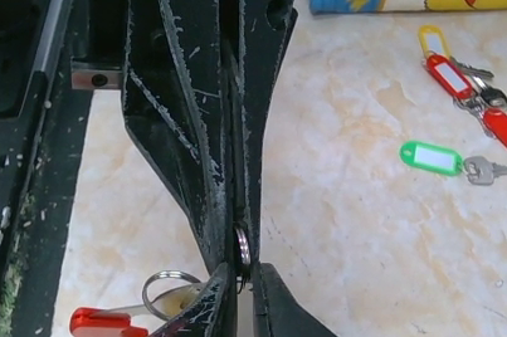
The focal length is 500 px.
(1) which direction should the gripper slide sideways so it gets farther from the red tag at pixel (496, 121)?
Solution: left
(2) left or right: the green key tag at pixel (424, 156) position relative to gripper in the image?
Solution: right
